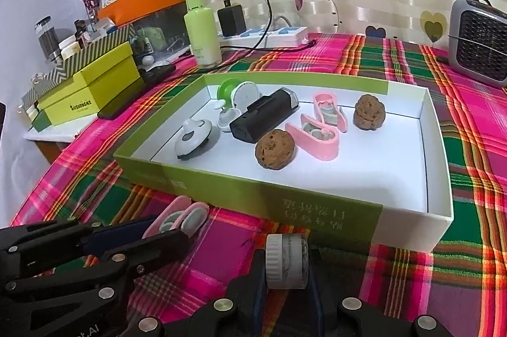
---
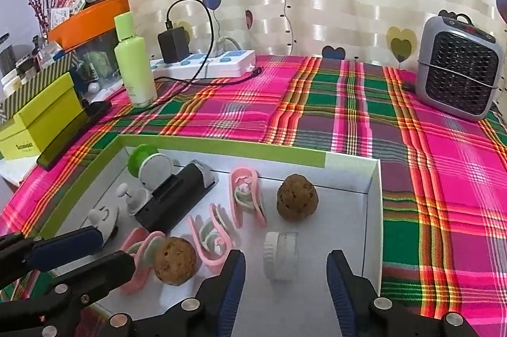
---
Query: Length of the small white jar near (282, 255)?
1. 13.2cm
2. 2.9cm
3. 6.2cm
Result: 2
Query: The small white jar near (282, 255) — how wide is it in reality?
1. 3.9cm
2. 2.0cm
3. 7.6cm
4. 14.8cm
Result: 2
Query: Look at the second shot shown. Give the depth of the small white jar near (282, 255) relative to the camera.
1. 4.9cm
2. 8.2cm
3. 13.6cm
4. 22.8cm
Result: 3
